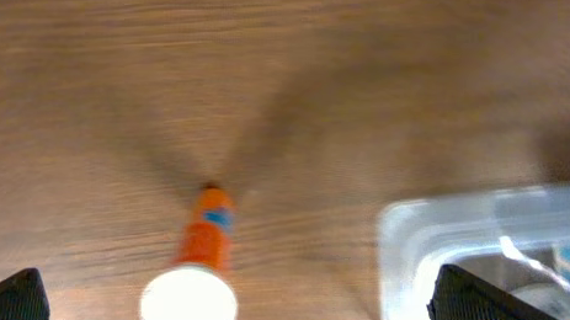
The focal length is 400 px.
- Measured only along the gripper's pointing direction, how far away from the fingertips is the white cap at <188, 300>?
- 4.8 cm
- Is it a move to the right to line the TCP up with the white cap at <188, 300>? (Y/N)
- N
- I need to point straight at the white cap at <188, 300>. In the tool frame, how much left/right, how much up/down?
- left: 2.2 cm and down: 5.5 cm
